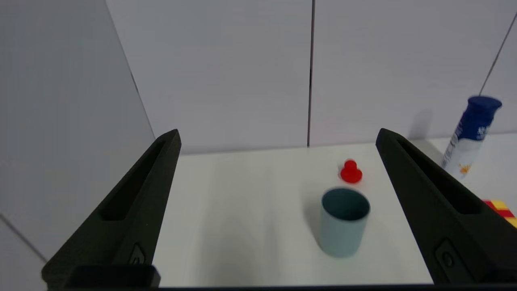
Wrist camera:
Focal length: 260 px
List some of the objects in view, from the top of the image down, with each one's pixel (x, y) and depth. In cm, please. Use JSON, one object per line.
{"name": "blue and white bottle", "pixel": [464, 145], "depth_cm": 50.5}
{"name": "red plastic knob", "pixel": [350, 173], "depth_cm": 55.5}
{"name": "light blue cup", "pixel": [344, 212], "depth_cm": 43.8}

